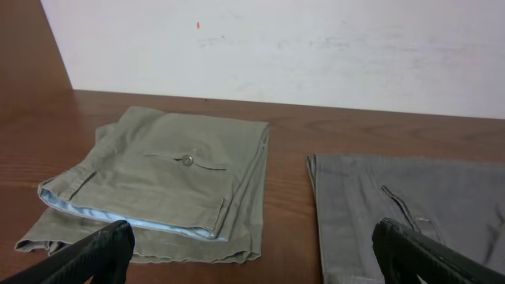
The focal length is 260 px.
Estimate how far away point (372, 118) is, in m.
0.56
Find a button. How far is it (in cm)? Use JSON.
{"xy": [186, 158], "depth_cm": 37.0}
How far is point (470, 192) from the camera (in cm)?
33.8
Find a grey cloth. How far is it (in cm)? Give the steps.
Position in the image: (188, 200)
Edges: (57, 176), (263, 196)
Size in the image = √((263 - 57)² + (196 - 176)²) = 207 px
Physical size ≈ 25.3 cm
Depth = focal length · physical size / size in the image = 260 · 25.3 / 207 = 31.8 cm
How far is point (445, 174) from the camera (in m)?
0.36
